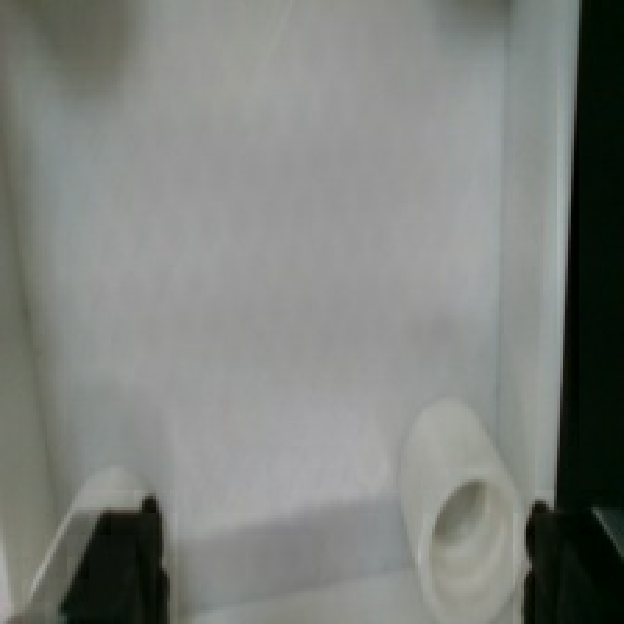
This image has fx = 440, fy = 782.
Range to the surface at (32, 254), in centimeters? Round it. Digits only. 13
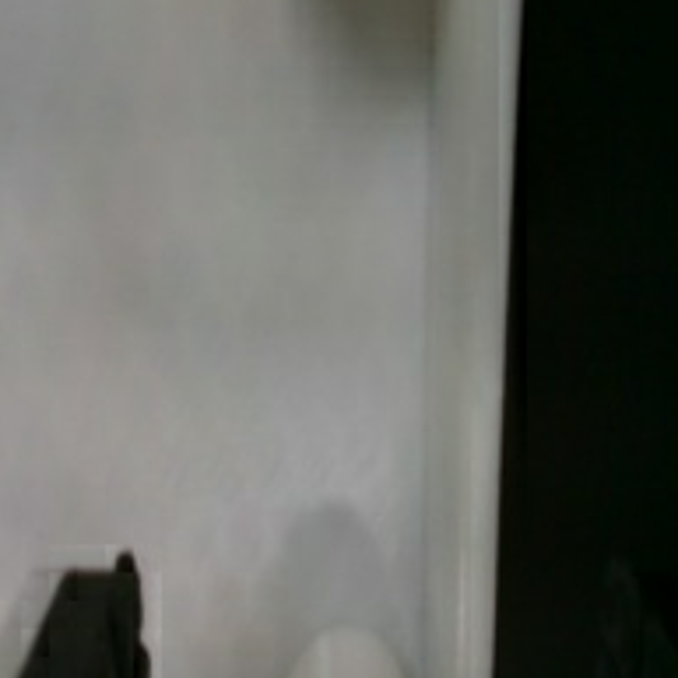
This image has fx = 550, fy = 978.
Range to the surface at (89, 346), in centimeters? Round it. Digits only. 12
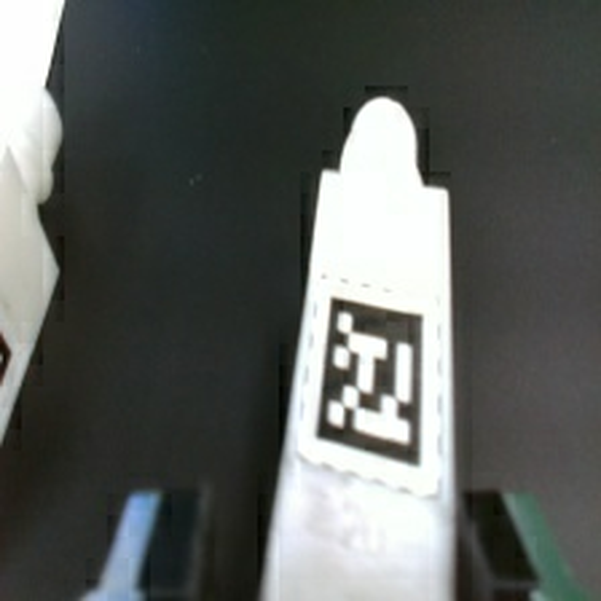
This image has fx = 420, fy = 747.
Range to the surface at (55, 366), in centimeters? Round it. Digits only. 12
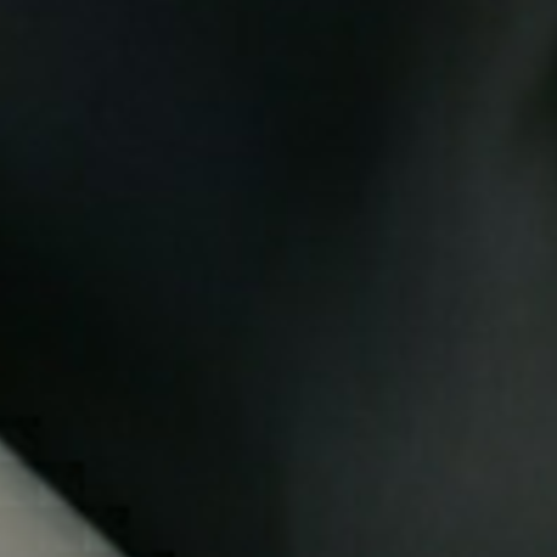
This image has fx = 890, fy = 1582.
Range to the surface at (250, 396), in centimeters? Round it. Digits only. 13
